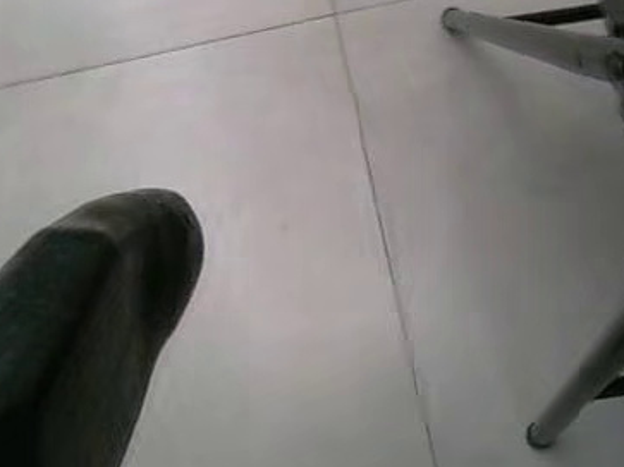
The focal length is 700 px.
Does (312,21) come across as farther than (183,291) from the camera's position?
Yes

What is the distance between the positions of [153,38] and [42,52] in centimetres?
13.0

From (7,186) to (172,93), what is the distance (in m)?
0.201

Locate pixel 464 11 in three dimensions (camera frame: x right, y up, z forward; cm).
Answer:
(15.5, 22.6, 68.1)

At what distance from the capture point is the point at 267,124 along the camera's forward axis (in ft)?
2.437

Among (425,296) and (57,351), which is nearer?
(57,351)

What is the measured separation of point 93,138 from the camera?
0.764 m

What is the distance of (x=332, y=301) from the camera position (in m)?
0.698

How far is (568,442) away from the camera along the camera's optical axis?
2.124 ft

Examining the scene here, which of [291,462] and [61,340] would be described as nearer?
[61,340]

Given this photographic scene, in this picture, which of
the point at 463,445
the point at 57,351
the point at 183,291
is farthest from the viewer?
the point at 463,445

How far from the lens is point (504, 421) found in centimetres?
65.9

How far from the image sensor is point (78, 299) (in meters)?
0.070

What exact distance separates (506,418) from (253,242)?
29.8 centimetres

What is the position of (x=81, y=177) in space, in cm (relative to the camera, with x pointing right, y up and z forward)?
(-24.4, 6.1, 75.6)

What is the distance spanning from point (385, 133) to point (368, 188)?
0.205ft

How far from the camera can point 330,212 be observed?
71.7 centimetres

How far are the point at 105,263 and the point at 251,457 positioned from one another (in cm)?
64.1

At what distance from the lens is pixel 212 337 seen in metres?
0.705

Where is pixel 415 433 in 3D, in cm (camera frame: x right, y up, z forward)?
(9.8, -18.6, 66.7)

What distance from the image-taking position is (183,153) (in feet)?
2.456

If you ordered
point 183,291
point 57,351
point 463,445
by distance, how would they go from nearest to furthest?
point 57,351 → point 183,291 → point 463,445

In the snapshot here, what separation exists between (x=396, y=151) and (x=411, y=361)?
21.2cm
